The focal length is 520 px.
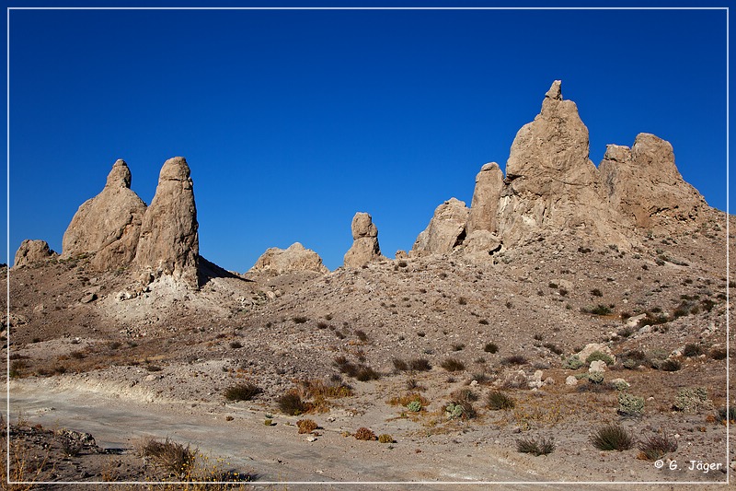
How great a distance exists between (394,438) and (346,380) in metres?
7.98

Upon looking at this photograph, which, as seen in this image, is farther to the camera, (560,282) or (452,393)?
(560,282)

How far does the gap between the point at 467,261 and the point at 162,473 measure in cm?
3424

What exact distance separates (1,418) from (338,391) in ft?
38.6

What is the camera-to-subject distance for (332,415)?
56.3ft

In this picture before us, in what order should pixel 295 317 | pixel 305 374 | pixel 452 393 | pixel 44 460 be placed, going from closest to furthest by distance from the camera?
pixel 44 460 < pixel 452 393 < pixel 305 374 < pixel 295 317

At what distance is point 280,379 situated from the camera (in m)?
21.5

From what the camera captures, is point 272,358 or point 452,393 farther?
point 272,358

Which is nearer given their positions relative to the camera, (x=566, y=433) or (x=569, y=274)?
(x=566, y=433)

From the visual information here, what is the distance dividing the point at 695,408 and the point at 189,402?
1617cm

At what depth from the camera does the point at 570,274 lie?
124 feet

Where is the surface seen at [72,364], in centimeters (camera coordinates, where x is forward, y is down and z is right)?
(2744, 630, -1571)

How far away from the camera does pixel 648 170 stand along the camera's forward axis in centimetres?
5828

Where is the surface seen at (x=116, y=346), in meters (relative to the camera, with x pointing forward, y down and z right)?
(35.00, 6.86, -17.05)

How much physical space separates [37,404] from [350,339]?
1481cm

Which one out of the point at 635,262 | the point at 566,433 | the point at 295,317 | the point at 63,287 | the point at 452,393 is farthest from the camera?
the point at 63,287

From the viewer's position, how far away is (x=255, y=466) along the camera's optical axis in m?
11.1

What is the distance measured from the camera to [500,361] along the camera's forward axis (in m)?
25.0

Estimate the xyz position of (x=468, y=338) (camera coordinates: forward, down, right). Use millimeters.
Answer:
(28609, 5146, 5579)

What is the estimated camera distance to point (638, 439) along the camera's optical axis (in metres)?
11.7

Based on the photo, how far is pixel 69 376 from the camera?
23156 millimetres

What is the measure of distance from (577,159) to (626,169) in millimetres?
17710

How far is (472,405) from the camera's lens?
669 inches
